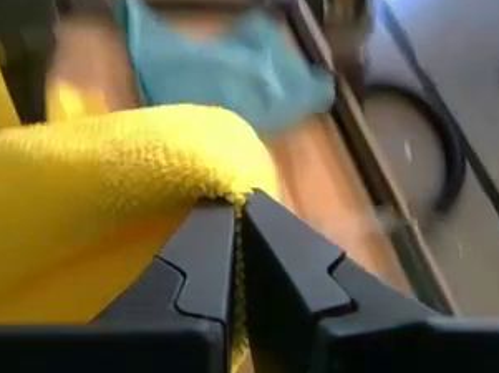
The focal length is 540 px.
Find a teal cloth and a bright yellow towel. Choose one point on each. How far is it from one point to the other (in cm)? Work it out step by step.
Teal cloth: at (239, 72), depth: about 59.6 cm
Bright yellow towel: at (88, 209), depth: about 11.1 cm
Offset in the image plane: about 10.7 cm
Depth offset = 59.6 - 11.1 = 48.5 cm
Straight-line distance = sqrt(offset in the image plane^2 + depth offset^2) = sqrt(10.7^2 + 48.5^2) = 49.7 cm
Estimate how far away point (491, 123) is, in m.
2.21
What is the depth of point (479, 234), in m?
1.84
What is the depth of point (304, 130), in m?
0.62
